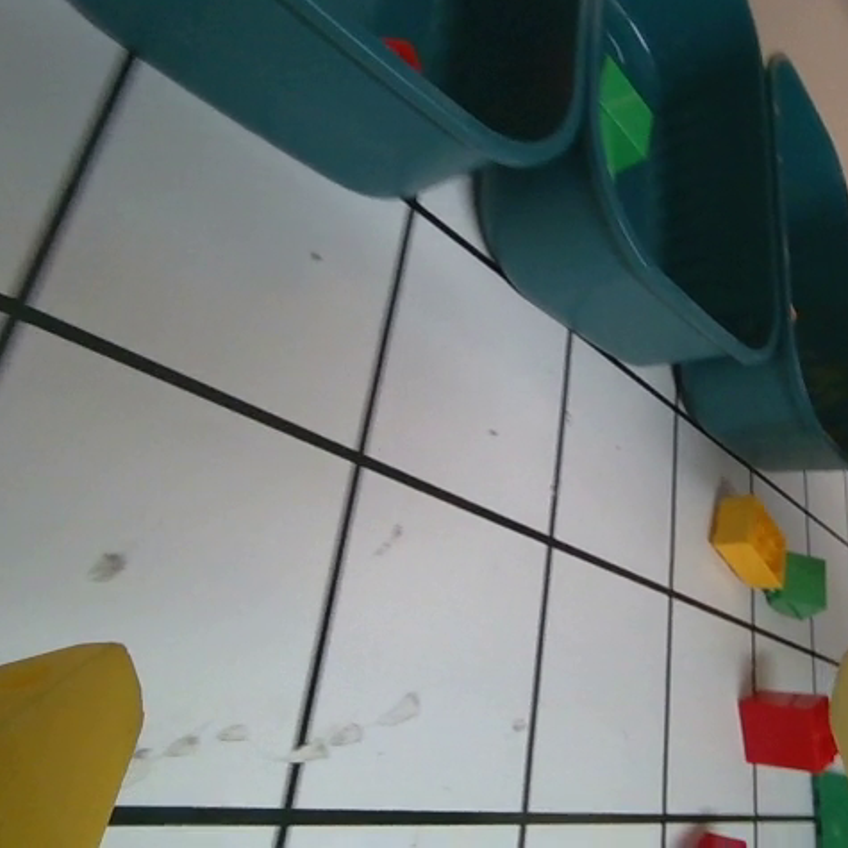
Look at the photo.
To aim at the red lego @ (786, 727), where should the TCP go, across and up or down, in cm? right 16.1 cm / down 23.5 cm
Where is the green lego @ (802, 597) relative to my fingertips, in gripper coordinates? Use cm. right 19.6 cm / down 21.2 cm / forward 26.8 cm
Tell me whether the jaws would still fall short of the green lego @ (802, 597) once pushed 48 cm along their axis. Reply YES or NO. NO
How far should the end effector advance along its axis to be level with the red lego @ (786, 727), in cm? 19.1 cm
